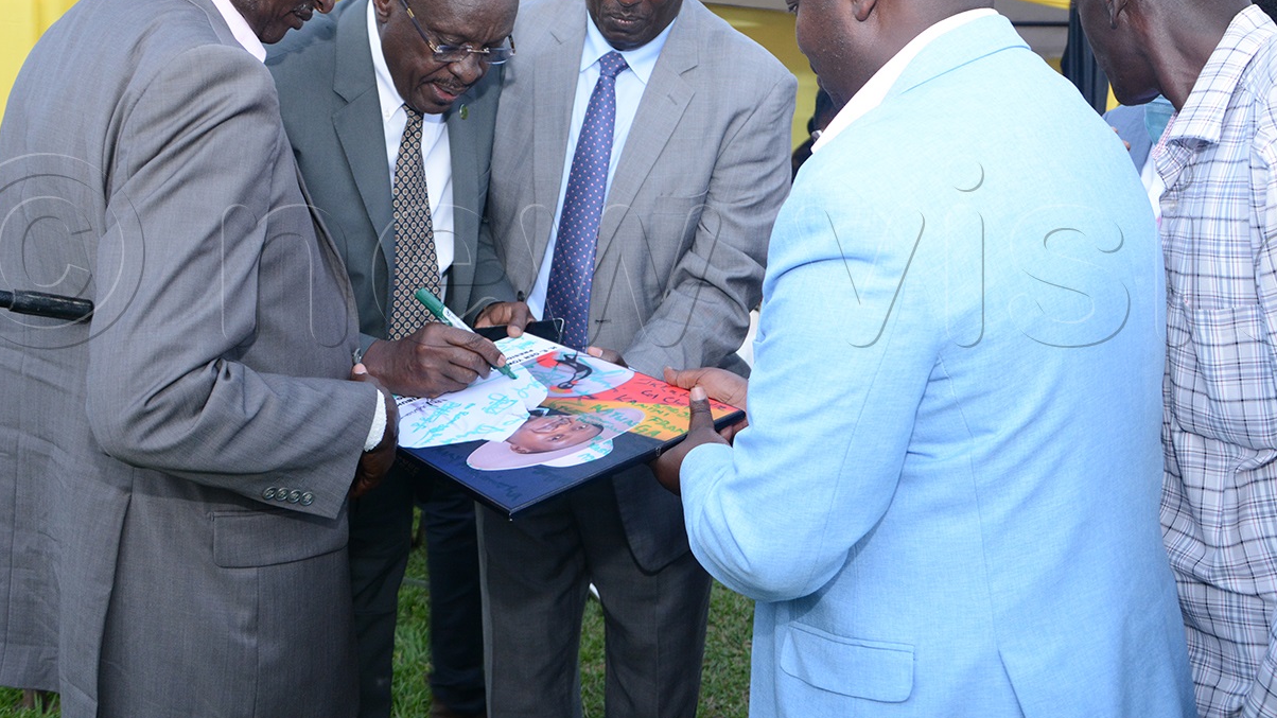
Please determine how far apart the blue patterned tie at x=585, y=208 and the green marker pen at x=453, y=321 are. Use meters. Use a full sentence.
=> Measured in 3D, the distance from the blue patterned tie at x=585, y=208 to the green marker pen at x=453, y=321 is 0.23 m.
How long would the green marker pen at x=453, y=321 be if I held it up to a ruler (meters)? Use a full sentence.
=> The real-world length of the green marker pen at x=453, y=321 comes to approximately 0.14 m.
